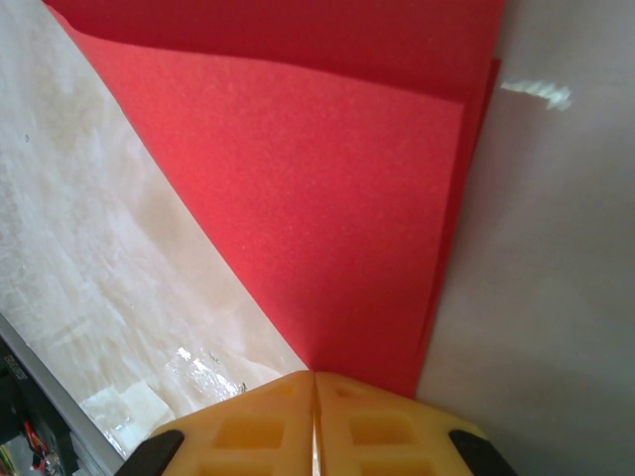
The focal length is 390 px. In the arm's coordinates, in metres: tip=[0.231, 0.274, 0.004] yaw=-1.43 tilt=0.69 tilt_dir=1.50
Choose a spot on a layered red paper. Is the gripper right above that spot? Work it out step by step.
Layered red paper: at (310, 126)
Going straight down, the gripper lands at: (320, 389)
Error right in the image ≈ 0.003 m
Error up in the image ≈ 0.060 m
Image right, in the arm's axes = (cos(yaw), sin(yaw)) = (cos(-1.43), sin(-1.43)) = (0.140, -0.990)
Image up, in the arm's axes = (-sin(yaw), cos(yaw)) = (0.990, 0.140)
Move = error right × image right + error up × image up = 0.003 × (0.140, -0.990) + 0.060 × (0.990, 0.140) = (0.060, 0.005) m
Target = tip + move = (0.231, 0.274) + (0.060, 0.005) = (0.291, 0.279) m
Distance to move = √(0.060² + 0.005²) = 0.060 m
Lined up (within 0.02 m)? 0.060 ≥ 0.02, so no
